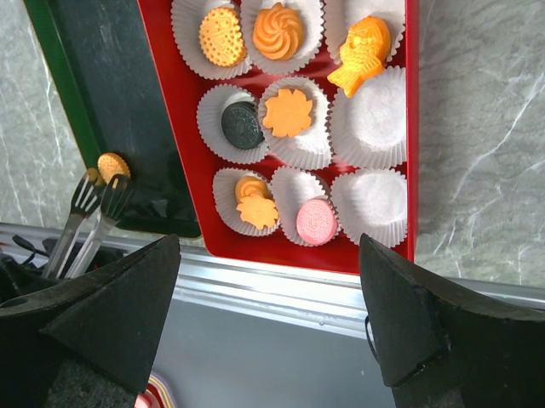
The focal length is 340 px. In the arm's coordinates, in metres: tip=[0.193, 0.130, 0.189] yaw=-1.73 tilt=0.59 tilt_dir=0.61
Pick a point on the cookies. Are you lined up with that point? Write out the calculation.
Cookies: pixel (289, 113)
Going straight down, the gripper lands at: (361, 141)
Error right in the image ≈ -0.061 m
Error up in the image ≈ 0.023 m
Image right, in the arm's axes = (cos(yaw), sin(yaw)) = (cos(-1.73), sin(-1.73)) = (-0.159, -0.987)
Image up, in the arm's axes = (-sin(yaw), cos(yaw)) = (0.987, -0.159)
Move = error right × image right + error up × image up = -0.061 × (-0.159, -0.987) + 0.023 × (0.987, -0.159) = (0.032, 0.057) m
Goal = tip + move = (0.193, 0.130) + (0.032, 0.057) = (0.225, 0.187) m
Distance to move = √(0.032² + 0.057²) = 0.065 m
Lined up (within 0.02 m)? 0.065 ≥ 0.02, so no
